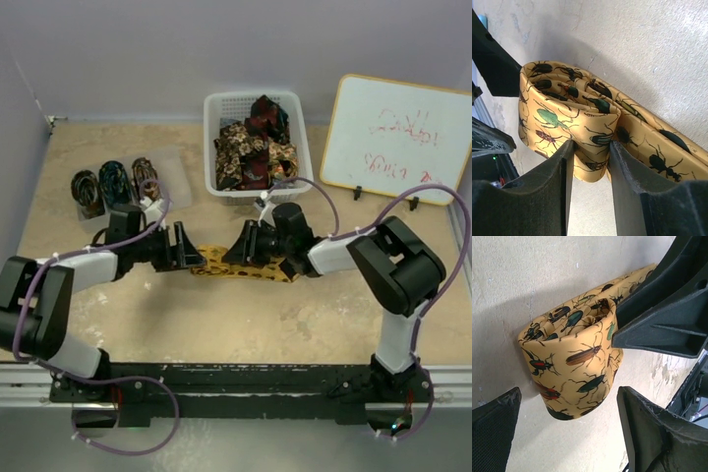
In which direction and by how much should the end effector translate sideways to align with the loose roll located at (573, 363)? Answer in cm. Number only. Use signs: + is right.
+0.1

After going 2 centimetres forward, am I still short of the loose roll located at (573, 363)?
Nope

